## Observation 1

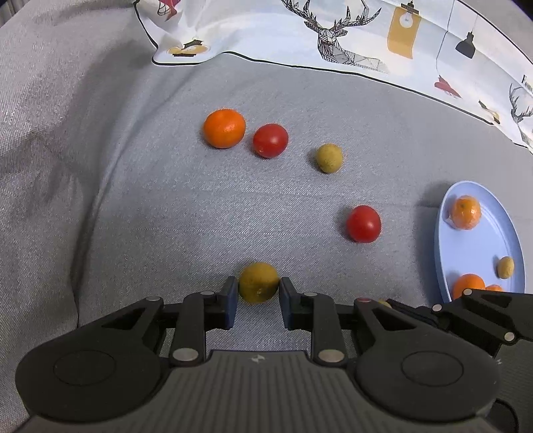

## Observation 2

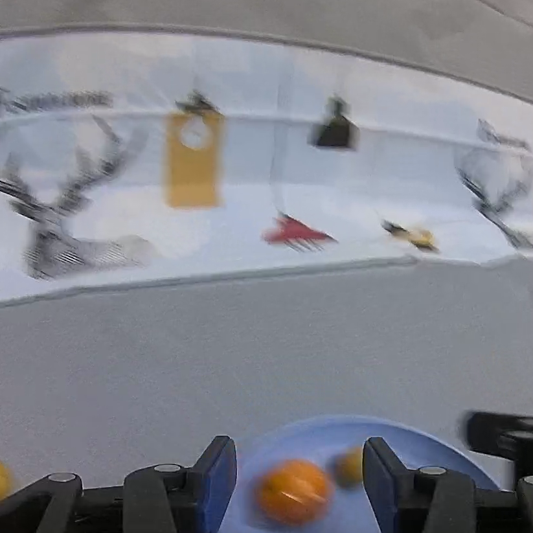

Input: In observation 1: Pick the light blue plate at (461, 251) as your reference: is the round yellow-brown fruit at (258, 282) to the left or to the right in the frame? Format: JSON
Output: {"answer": "left"}
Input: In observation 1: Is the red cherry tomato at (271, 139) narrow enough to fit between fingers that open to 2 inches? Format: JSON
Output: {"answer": true}
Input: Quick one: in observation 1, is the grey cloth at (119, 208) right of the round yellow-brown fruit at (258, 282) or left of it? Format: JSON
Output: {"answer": "left"}
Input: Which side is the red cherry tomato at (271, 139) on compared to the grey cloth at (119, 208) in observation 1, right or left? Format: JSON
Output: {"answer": "right"}
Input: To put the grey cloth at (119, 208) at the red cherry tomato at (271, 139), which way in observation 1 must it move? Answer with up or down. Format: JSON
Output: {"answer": "up"}
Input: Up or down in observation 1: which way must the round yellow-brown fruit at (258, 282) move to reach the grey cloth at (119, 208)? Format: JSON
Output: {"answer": "up"}
